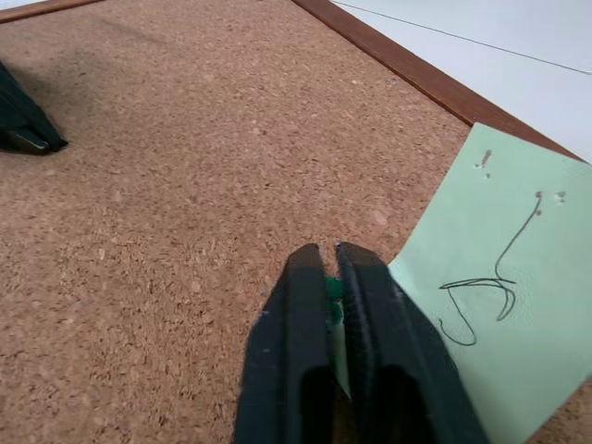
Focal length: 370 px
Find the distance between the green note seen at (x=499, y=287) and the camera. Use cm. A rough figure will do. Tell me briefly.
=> Roughly 8 centimetres.
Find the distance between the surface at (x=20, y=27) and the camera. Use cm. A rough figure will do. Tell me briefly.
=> Roughly 23 centimetres.
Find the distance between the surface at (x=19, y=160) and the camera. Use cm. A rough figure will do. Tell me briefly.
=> Roughly 15 centimetres.
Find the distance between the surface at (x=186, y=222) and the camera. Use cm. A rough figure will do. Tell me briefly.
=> Roughly 13 centimetres.
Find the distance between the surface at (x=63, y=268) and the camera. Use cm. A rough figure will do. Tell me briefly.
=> Roughly 12 centimetres.
